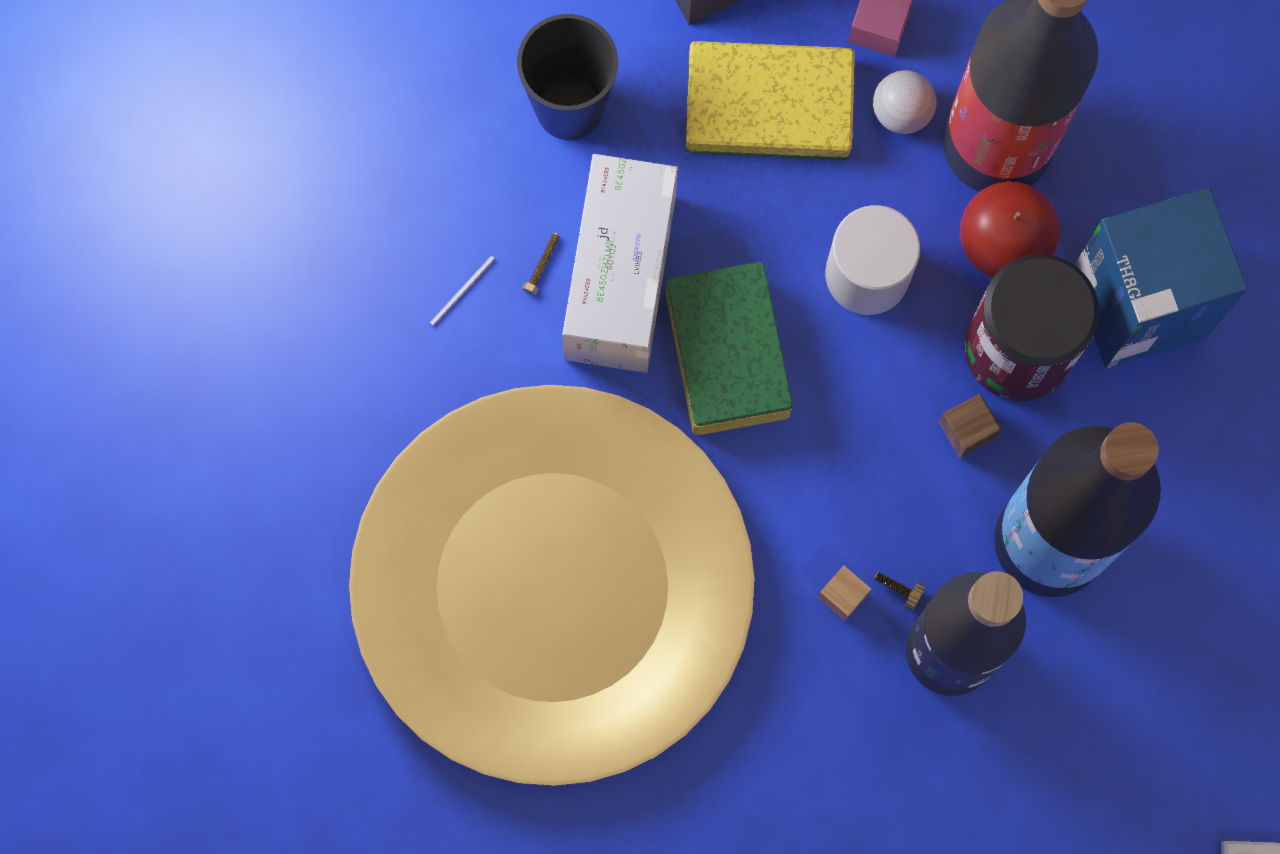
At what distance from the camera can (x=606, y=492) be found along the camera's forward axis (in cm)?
190.1

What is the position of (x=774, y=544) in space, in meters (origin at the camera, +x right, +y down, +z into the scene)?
(0.089, 0.078, 1.899)

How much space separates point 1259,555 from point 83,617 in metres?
0.781

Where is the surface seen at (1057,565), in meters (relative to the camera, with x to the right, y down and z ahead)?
(0.261, 0.087, 1.785)

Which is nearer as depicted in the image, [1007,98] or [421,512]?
[1007,98]

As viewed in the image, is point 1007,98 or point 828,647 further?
point 828,647

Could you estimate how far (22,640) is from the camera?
1.881 m

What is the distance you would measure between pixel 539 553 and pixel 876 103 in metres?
0.381

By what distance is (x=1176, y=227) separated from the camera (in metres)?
1.816

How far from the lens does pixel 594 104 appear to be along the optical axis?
1870mm

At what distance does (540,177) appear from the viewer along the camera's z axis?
1952mm

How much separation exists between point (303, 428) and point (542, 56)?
0.296 metres

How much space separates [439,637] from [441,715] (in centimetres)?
5.4

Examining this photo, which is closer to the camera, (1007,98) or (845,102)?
(1007,98)

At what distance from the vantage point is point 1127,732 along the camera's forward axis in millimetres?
1875

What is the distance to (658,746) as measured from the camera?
6.062 feet

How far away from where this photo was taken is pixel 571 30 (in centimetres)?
189.4
